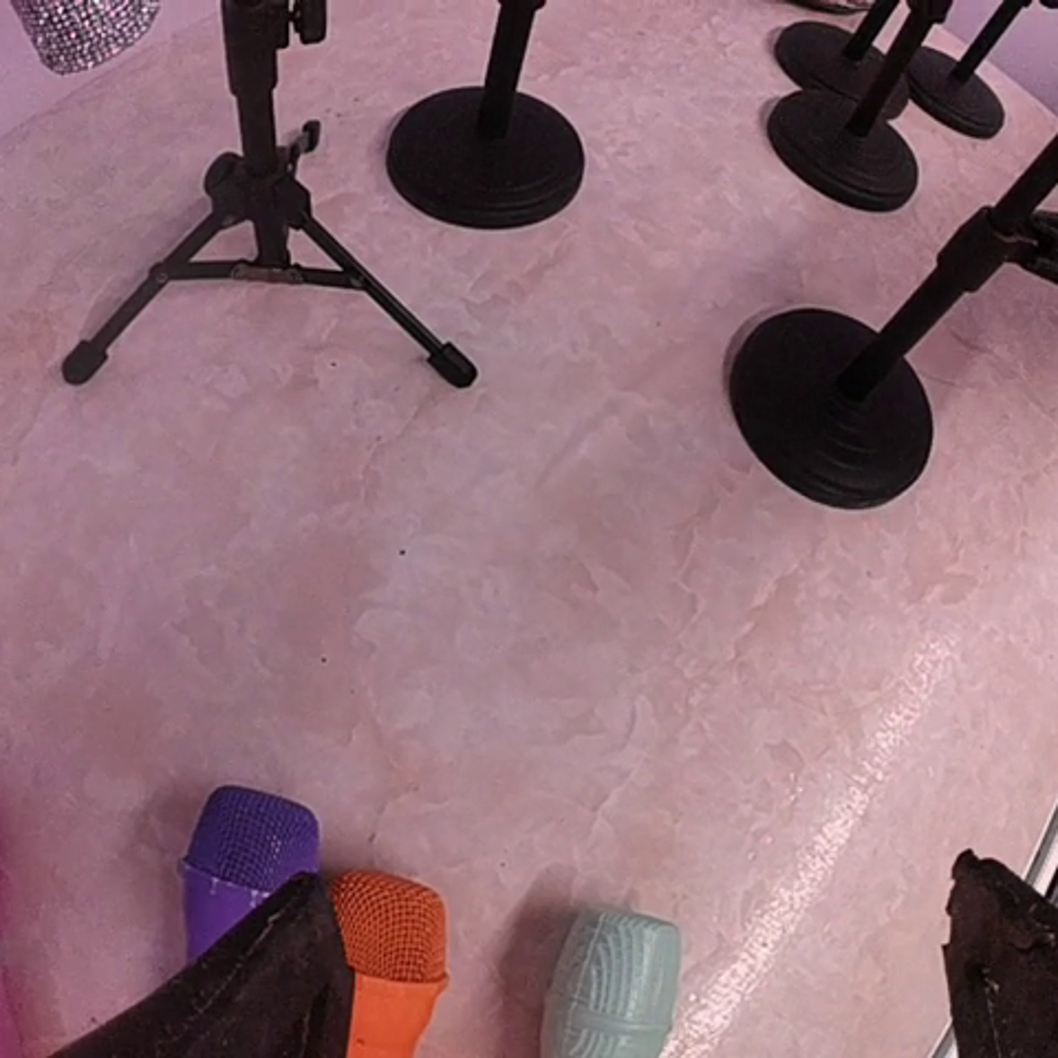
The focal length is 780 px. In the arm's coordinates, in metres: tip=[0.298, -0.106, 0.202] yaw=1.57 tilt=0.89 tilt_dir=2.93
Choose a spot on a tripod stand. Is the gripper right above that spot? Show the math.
Tripod stand: pixel (250, 186)
Where the gripper would land: (513, 872)
Offset right in the image ≈ -0.128 m
Offset up in the image ≈ 0.242 m
Image right, in the arm's axes = (cos(yaw), sin(yaw)) = (cos(1.57), sin(1.57)) = (0.001, 1.000)
Image up, in the arm's axes = (-sin(yaw), cos(yaw)) = (-1.000, 0.001)
Move = offset right · image right + offset up · image up = -0.128 · (0.001, 1.000) + 0.242 · (-1.000, 0.001) = (-0.242, -0.128) m
Target = tip + move = (0.298, -0.106) + (-0.242, -0.128) = (0.056, -0.234) m
Distance to move = √((-0.242)² + (-0.128)²) = 0.274 m
Lined up (within 0.02 m)? 0.274 ≥ 0.02, so no
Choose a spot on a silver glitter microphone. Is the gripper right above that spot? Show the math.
Silver glitter microphone: pixel (78, 34)
Where the gripper would land: (513, 872)
Offset right in the image ≈ -0.140 m
Offset up in the image ≈ 0.173 m
Image right, in the arm's axes = (cos(yaw), sin(yaw)) = (cos(1.57), sin(1.57)) = (0.001, 1.000)
Image up, in the arm's axes = (-sin(yaw), cos(yaw)) = (-1.000, 0.001)
Move = offset right · image right + offset up · image up = -0.140 · (0.001, 1.000) + 0.173 · (-1.000, 0.001) = (-0.173, -0.140) m
Target = tip + move = (0.298, -0.106) + (-0.173, -0.140) = (0.125, -0.246) m
Distance to move = √((-0.173)² + (-0.140)²) = 0.223 m
Lined up (within 0.02 m)? 0.223 ≥ 0.02, so no
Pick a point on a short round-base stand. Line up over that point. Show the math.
Short round-base stand: pixel (847, 452)
Where the gripper would land: (513, 872)
Offset right in the image ≈ 0.151 m
Offset up in the image ≈ 0.187 m
Image right, in the arm's axes = (cos(yaw), sin(yaw)) = (cos(1.57), sin(1.57)) = (0.001, 1.000)
Image up, in the arm's axes = (-sin(yaw), cos(yaw)) = (-1.000, 0.001)
Move = offset right · image right + offset up · image up = 0.151 · (0.001, 1.000) + 0.187 · (-1.000, 0.001) = (-0.187, 0.151) m
Target = tip + move = (0.298, -0.106) + (-0.187, 0.151) = (0.111, 0.045) m
Distance to move = √((-0.187)² + 0.151²) = 0.240 m
Lined up to begin with (within 0.02 m)? 0.240 ≥ 0.02, so no
